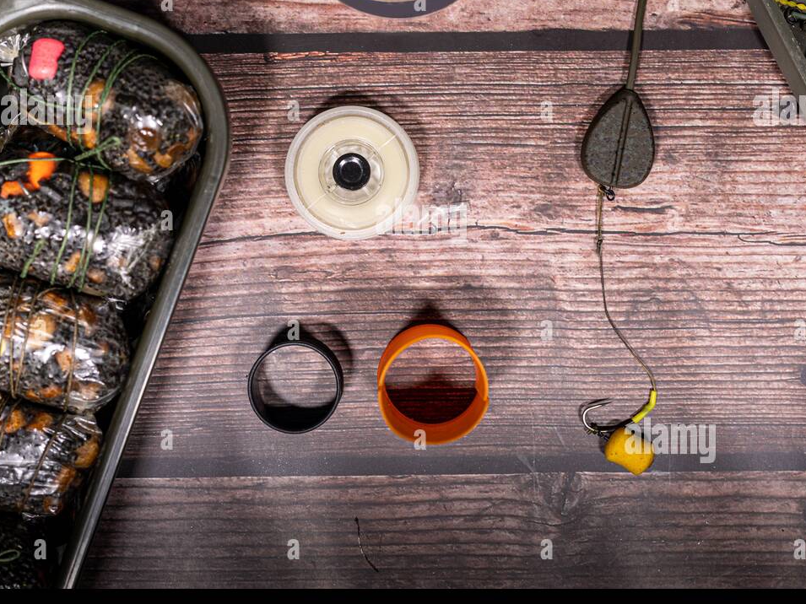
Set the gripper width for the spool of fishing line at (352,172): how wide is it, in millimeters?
I'd say 54 mm.
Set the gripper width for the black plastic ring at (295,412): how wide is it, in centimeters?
It measures about 3.9 cm.
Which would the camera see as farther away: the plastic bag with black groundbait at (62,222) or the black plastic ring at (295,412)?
The more distant is the black plastic ring.
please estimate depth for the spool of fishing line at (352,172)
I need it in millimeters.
Its depth is about 425 mm.
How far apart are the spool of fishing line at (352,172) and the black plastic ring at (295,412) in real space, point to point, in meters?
Looks like 0.102 m.
